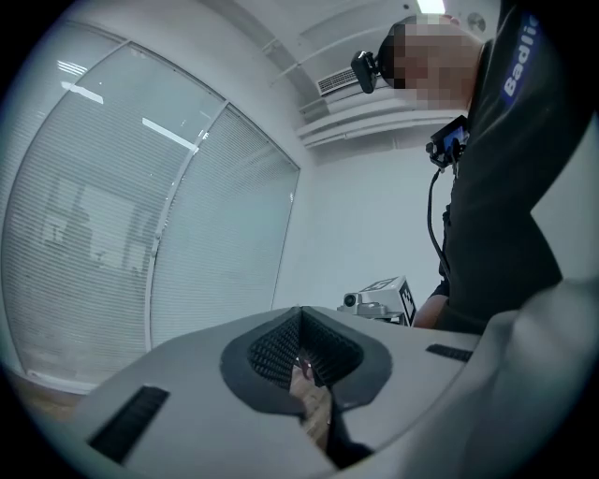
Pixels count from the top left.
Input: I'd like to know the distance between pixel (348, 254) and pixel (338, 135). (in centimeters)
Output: roughly 136.1 cm
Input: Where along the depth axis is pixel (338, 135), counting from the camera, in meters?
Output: roughly 1.401 m
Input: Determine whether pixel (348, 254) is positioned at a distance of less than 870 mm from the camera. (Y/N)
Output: N
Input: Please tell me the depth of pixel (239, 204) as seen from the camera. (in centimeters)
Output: roughly 109.8 cm
